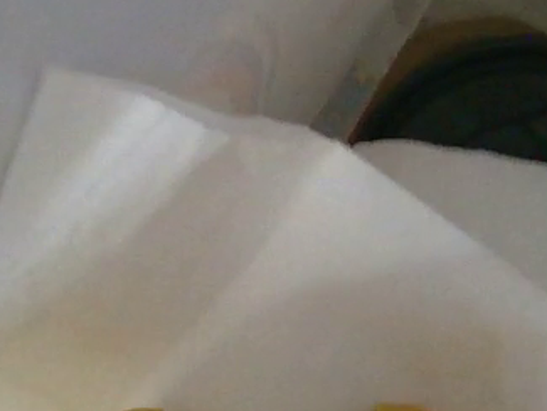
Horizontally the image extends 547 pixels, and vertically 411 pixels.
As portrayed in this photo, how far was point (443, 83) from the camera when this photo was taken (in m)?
0.16

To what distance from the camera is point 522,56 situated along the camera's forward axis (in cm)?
15.4

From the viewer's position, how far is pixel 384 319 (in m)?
0.09

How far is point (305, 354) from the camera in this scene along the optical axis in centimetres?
9.2

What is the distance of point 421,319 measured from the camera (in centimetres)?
8.9

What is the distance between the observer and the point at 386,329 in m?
0.09

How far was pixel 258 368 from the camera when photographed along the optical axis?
93 mm

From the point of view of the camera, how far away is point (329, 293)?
90 mm

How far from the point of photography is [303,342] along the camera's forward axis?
92mm
